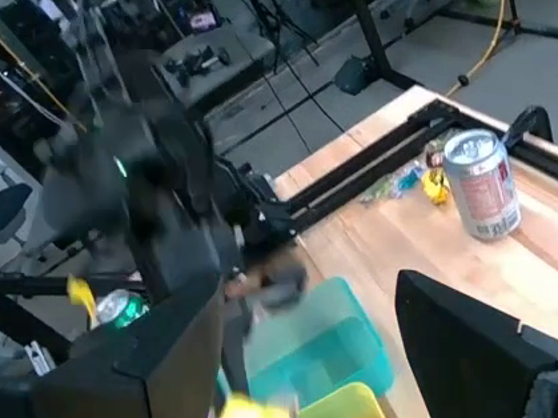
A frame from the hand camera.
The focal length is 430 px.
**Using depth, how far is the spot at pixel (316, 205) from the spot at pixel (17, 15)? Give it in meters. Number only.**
3.22

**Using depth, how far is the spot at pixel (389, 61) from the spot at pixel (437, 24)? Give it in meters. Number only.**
0.45

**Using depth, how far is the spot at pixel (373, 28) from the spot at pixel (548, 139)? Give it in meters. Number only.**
2.32

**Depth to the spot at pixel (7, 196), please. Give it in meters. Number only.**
3.08

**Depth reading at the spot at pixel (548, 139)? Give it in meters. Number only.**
0.60

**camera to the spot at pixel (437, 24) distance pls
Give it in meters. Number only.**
2.93

